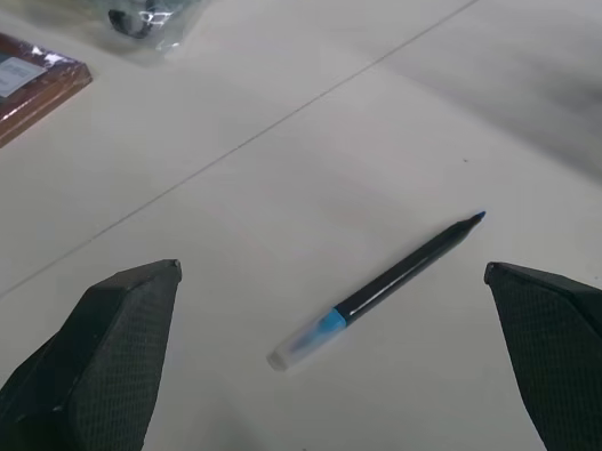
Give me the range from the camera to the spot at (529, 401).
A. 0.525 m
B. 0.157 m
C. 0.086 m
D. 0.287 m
C
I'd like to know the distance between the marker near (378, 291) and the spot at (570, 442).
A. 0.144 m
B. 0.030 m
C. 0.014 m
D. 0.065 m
A
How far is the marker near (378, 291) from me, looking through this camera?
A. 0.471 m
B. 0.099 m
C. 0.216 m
C
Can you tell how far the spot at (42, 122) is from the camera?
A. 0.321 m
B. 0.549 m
A
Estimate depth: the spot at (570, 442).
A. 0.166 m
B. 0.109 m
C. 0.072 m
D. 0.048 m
C
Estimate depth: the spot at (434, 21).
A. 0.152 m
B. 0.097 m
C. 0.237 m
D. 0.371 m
D
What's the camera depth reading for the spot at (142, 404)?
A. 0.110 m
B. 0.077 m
B
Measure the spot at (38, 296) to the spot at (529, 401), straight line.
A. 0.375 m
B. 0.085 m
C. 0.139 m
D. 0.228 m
D
